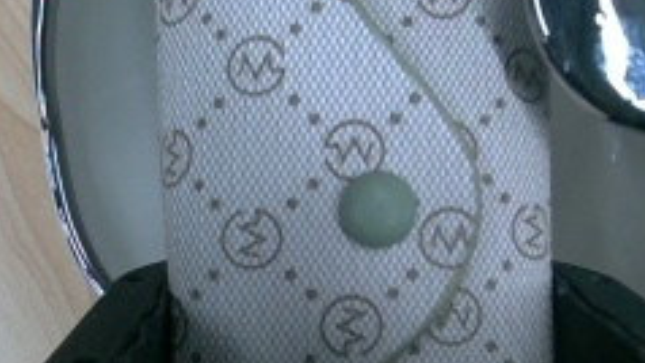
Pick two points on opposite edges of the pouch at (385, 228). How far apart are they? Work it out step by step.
True size ≈ 5.0 cm
Endpoints: (170, 233), (549, 225)
Size in pixels = √((549 - 170)² + (233 - 225)²) = 379 px
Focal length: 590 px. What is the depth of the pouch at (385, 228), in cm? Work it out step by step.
Depth = focal length × true size / size in pixels = 590 × 5.0 / 379 = 7.8 cm
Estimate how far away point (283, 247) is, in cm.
7.6
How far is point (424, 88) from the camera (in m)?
0.074
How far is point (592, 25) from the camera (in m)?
0.077
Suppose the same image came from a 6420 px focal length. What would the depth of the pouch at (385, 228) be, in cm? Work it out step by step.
Depth = focal length × true size / size in pixels = 6420 × 5.0 / 379 = 84.7 cm
